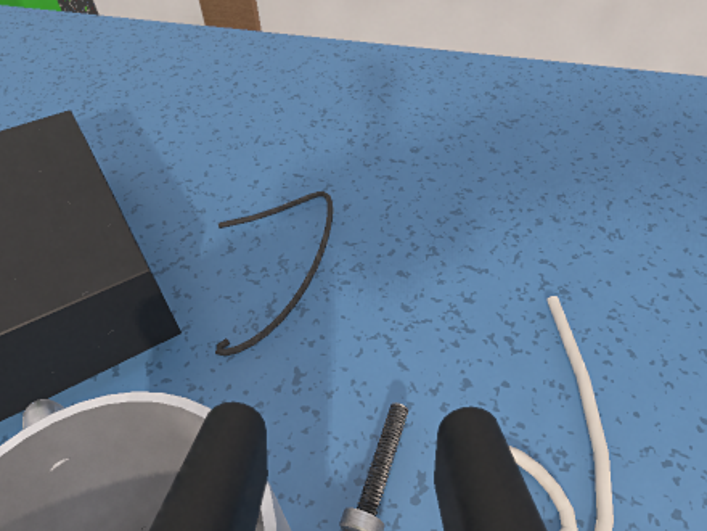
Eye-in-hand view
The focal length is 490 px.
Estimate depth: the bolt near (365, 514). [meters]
0.210 m.
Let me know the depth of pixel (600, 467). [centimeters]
23.2 cm.
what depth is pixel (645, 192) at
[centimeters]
37.2 cm.
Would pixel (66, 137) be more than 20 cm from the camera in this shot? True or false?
True.
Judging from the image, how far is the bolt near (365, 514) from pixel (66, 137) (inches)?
12.3 in.
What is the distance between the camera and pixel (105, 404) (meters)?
0.143 m.
